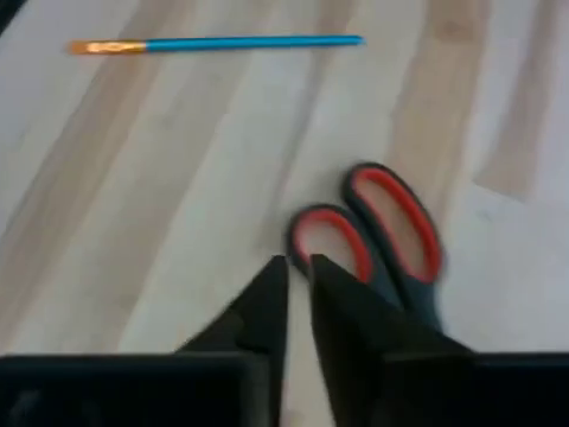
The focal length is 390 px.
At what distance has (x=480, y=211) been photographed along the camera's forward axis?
8.39 inches

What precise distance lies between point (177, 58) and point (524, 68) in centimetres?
21.6

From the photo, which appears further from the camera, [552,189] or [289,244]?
[552,189]

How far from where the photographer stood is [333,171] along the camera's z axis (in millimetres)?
212

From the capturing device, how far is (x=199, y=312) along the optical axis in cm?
18.2

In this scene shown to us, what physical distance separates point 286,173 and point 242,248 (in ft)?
0.154

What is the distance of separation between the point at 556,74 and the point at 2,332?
34.2 cm

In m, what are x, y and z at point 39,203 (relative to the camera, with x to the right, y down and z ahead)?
(-0.124, -0.005, 0.190)

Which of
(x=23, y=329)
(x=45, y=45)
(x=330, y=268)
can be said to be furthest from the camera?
(x=45, y=45)

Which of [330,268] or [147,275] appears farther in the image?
[147,275]

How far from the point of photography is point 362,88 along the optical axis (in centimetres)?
23.0

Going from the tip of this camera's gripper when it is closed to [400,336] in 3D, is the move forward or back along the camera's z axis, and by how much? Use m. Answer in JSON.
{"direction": "back", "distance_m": 0.046}

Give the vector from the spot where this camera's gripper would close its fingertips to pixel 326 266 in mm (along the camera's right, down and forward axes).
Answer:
(4, -5, -11)

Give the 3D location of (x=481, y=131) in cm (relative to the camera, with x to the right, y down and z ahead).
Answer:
(11.5, -4.8, 22.9)

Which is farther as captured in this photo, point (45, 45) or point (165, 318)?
point (45, 45)

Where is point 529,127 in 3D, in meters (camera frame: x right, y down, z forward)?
(0.145, -0.051, 0.233)

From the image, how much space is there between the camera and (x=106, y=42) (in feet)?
0.726

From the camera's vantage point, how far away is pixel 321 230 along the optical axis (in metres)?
0.201

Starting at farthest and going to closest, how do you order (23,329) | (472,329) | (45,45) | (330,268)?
(45,45) > (472,329) > (23,329) > (330,268)

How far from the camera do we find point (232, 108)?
217 mm

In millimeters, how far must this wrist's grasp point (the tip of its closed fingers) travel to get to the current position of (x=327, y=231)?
93

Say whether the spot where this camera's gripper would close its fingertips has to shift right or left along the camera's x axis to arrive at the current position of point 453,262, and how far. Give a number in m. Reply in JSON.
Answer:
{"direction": "right", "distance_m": 0.081}

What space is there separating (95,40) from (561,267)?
0.289 metres

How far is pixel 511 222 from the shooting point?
0.699ft

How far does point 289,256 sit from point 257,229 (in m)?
0.021

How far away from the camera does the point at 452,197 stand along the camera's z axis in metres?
0.214

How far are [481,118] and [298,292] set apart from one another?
152 mm
